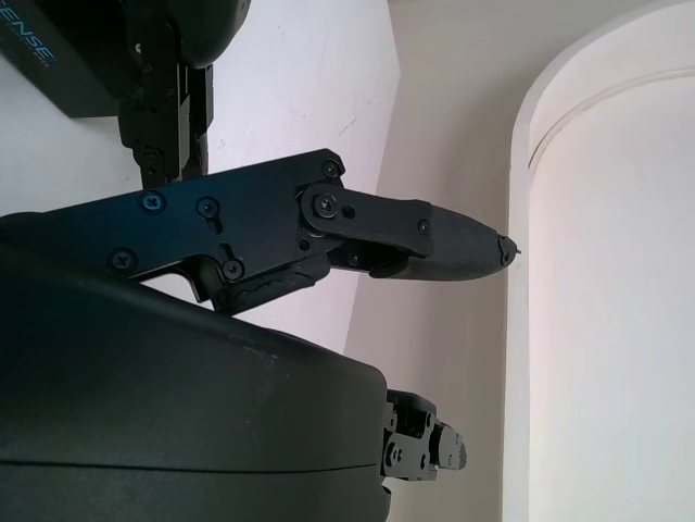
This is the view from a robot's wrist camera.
**Question:** Would the surface at column 507, row 30 be more than 230 cm from the camera in this shot? Answer in JSON.
**Answer:** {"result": false}

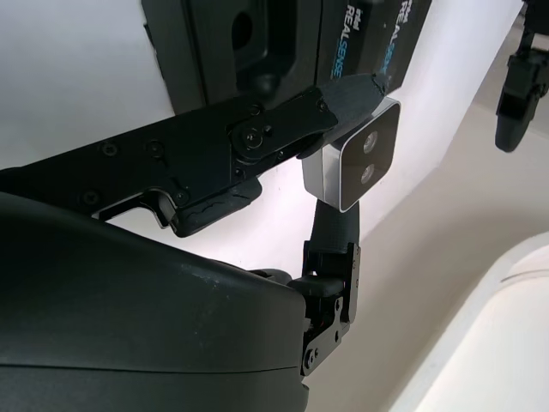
**Question:** Would the surface at column 197, row 157 be more than 10 cm from the camera in this shot? Answer in JSON.
**Answer:** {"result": false}

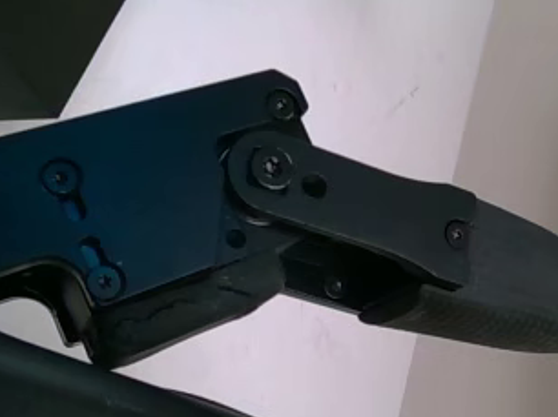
**Question:** Would the surface at column 533, row 53 be more than 80 cm from the camera in this shot? Answer in JSON.
**Answer:** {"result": true}

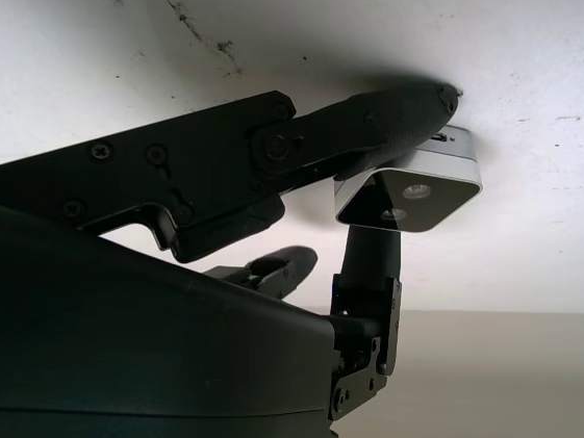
**Question:** Would the surface at column 14, row 26 be more than 8 cm from the camera in this shot? Answer in JSON.
**Answer:** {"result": true}

